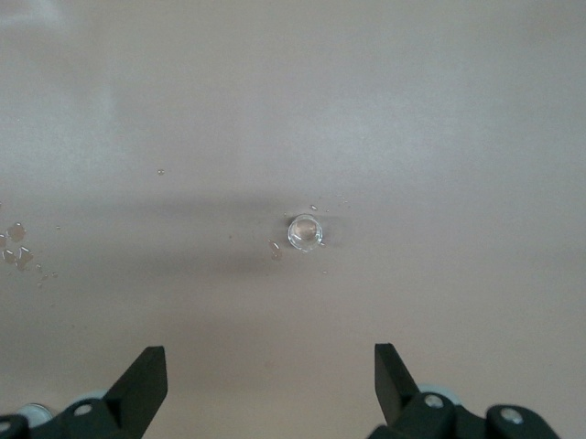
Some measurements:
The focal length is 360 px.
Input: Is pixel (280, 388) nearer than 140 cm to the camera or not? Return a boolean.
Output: true
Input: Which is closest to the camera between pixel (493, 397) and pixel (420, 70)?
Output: Pixel (420, 70) is in front.
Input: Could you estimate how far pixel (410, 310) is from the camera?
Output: Estimated at 59.8 cm.
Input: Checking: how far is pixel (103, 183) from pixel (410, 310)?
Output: 55.6 cm
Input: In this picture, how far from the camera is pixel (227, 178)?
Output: Roughly 57.3 cm.
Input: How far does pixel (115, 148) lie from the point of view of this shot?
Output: The camera is 57.2 cm from pixel (115, 148).
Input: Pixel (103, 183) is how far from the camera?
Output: It's roughly 58.2 cm from the lens.
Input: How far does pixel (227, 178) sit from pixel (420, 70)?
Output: I get 34.3 cm.
